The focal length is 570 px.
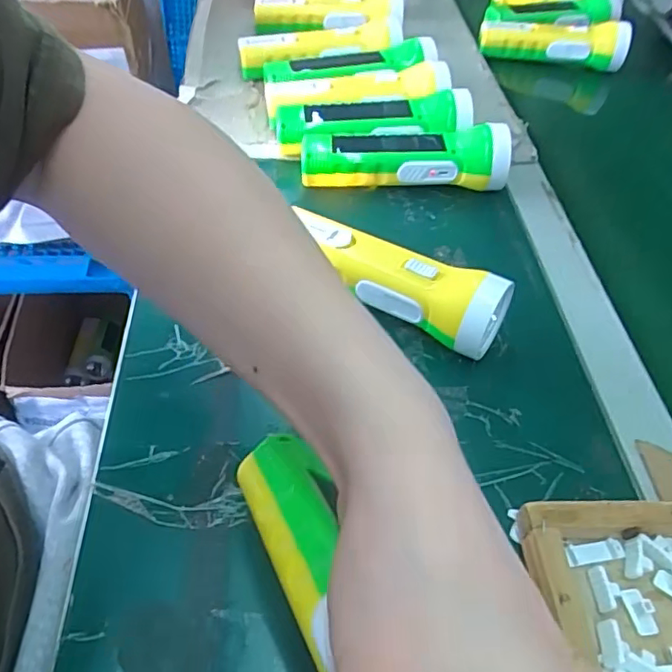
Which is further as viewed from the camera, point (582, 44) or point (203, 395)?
point (582, 44)

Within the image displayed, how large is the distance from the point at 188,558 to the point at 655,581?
0.749 ft

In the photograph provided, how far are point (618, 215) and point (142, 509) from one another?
0.669 meters

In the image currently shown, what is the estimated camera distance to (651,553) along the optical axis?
0.928 feet

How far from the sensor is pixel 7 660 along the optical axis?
31.2cm

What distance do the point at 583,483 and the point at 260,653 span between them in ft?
0.633

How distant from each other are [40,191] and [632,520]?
320 mm

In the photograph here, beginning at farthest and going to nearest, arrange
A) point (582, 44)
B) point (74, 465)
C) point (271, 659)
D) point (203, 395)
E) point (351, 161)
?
point (582, 44), point (351, 161), point (74, 465), point (203, 395), point (271, 659)

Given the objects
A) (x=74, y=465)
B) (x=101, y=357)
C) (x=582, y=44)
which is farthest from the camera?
(x=101, y=357)

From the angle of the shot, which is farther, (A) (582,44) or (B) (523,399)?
(A) (582,44)

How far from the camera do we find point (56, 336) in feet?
4.083

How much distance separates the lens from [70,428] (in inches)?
17.55

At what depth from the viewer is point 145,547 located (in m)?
0.280

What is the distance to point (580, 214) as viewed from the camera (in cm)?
72.4

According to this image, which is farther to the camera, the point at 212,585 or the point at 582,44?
the point at 582,44

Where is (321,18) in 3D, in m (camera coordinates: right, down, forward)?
(-0.017, -0.353, 0.636)

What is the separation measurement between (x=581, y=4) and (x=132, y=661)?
32.98 inches

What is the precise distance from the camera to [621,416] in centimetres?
34.6

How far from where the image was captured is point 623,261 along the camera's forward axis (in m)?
0.771

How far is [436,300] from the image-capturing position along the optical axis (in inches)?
13.78

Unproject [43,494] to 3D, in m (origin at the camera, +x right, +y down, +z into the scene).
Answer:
(-0.200, 0.108, 0.390)

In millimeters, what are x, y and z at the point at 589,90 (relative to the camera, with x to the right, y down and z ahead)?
(315, -304, 708)

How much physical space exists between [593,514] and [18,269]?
61.9cm
